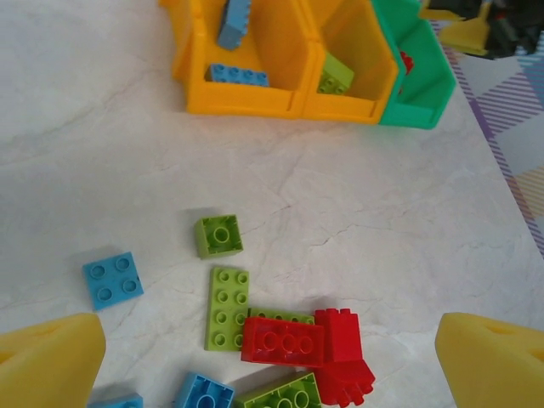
If a divider were set up midway between the blue square and the small lime brick at (218,235), which compartment would the small lime brick at (218,235) end up in, from the camera's view: right or left? Right
With x growing to the right, is centre_x minus the blue square's x greater than zero? Yes
